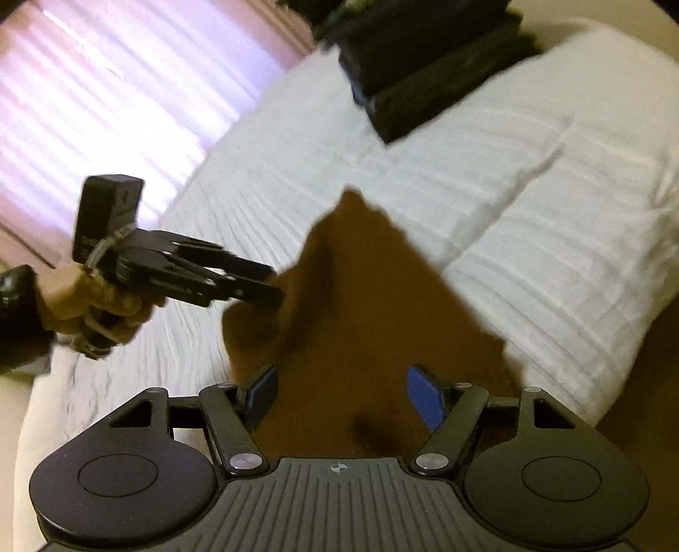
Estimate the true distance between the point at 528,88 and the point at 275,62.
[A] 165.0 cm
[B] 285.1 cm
A
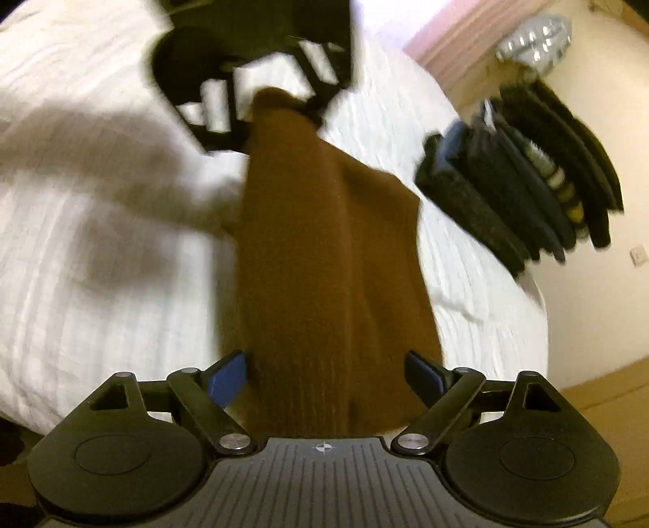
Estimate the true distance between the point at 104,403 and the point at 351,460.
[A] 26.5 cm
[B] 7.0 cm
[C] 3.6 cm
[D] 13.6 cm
B
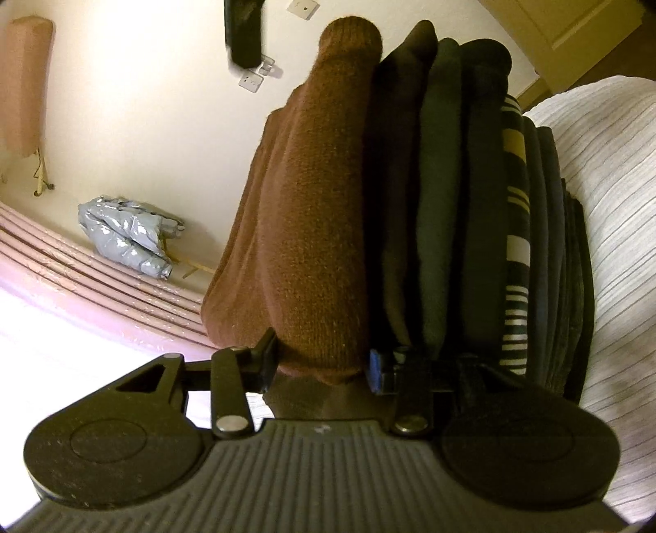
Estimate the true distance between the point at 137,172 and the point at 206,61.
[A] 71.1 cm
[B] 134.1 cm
A
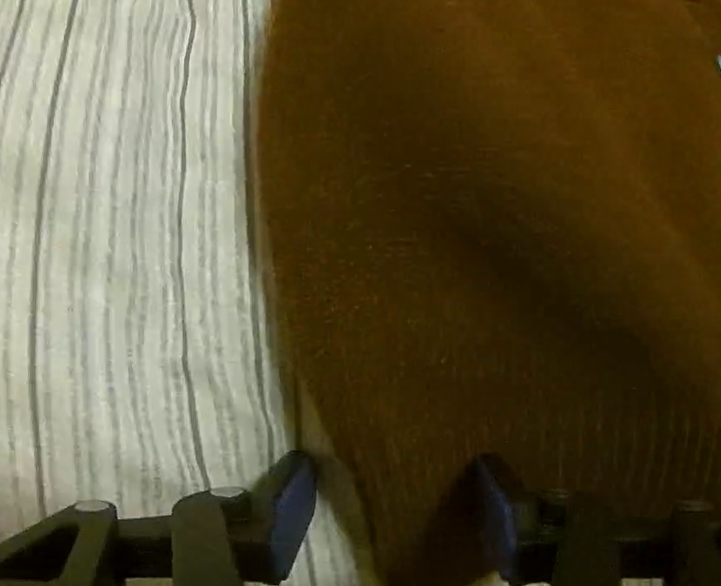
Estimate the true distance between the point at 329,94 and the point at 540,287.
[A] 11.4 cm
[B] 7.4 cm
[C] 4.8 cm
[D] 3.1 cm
B
